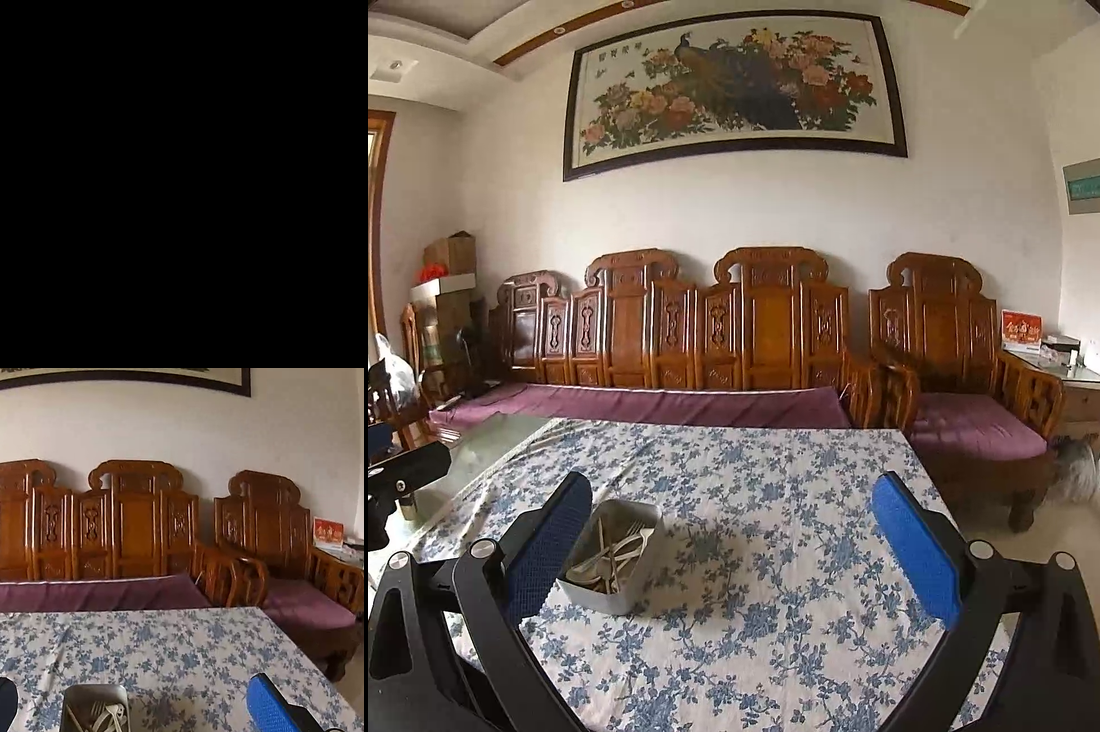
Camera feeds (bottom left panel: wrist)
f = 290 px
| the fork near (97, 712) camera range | 0.48 meters. |
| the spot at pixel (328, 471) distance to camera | 1.88 meters. |
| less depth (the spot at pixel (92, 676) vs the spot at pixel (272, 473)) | The spot at pixel (92, 676). |
